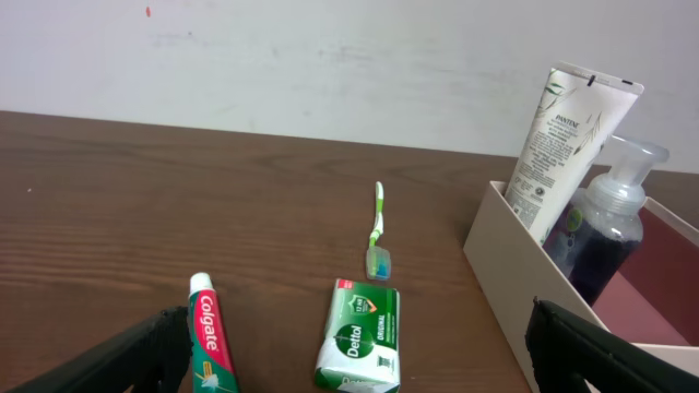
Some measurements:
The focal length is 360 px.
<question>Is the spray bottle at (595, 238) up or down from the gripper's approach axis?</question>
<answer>down</answer>
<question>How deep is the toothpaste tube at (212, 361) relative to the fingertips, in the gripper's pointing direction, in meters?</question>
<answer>around 0.092 m</answer>
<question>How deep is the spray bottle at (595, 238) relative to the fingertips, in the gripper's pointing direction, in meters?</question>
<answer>around 0.182 m</answer>
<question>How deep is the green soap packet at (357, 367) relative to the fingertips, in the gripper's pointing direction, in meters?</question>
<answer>around 0.092 m</answer>
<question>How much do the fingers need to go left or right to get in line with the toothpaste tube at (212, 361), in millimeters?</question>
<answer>left: 93 mm</answer>
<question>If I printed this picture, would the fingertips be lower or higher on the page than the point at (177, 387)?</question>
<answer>higher</answer>
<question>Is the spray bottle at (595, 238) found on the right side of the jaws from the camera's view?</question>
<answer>yep</answer>
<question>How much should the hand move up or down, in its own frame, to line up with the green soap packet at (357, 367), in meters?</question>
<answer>down: 0.134 m</answer>
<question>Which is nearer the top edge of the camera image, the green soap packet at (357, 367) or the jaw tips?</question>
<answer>the jaw tips</answer>
